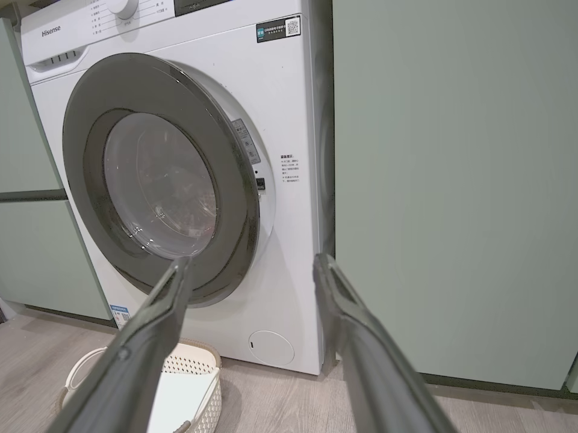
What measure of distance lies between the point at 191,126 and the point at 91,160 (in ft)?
0.912

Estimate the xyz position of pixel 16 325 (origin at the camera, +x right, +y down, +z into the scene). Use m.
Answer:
(-1.046, 0.422, 0.985)

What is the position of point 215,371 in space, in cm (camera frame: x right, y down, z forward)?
(-14.2, 30.5, 56.2)

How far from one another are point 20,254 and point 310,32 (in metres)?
1.048

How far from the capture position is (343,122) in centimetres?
47.7

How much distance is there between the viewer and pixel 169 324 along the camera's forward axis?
7.6 cm

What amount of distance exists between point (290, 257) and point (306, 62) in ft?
1.127

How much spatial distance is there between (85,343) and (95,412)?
1.099 metres

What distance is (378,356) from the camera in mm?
69

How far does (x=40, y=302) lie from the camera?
908mm

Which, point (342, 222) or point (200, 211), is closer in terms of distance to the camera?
point (342, 222)

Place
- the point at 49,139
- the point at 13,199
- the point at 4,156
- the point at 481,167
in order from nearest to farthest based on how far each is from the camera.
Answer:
the point at 481,167 → the point at 49,139 → the point at 4,156 → the point at 13,199

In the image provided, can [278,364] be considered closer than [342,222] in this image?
No

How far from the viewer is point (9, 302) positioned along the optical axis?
1.014 meters

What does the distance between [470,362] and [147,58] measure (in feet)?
2.664

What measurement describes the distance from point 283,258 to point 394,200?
0.229 meters

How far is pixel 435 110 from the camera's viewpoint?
0.450m

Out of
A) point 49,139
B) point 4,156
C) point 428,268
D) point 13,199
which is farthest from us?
point 13,199

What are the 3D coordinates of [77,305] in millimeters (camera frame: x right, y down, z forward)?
(-670, 285, 851)

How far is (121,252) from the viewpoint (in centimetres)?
66.5

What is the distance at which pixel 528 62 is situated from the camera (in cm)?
41.0

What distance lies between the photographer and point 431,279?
55.0cm

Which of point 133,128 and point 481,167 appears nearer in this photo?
point 481,167
